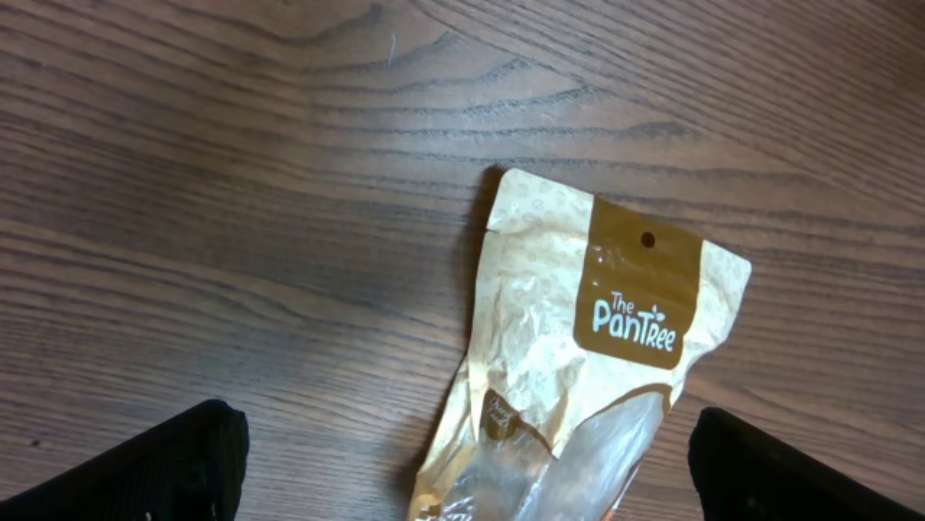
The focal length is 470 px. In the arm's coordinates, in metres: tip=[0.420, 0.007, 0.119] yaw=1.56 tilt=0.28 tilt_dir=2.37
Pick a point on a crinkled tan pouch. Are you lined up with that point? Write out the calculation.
Crinkled tan pouch: at (609, 291)
Spot straight below the gripper: (407, 267)
Error right in the image ≈ 0.083 m
Error up in the image ≈ -0.005 m
Image right, in the arm's axes = (cos(yaw), sin(yaw)) = (cos(1.56), sin(1.56)) = (0.011, 1.000)
Image up, in the arm's axes = (-sin(yaw), cos(yaw)) = (-1.000, 0.011)
Move = error right * image right + error up * image up = 0.083 * (0.011, 1.000) + (-0.005) * (-1.000, 0.011) = (0.006, 0.083) m
New position = tip + move = (0.420, 0.007) + (0.006, 0.083) = (0.426, 0.090) m
Distance to move = sqrt(0.006^2 + 0.083^2) = 0.083 m
Lined up (within 0.02 m)? 0.083 >= 0.02, so no
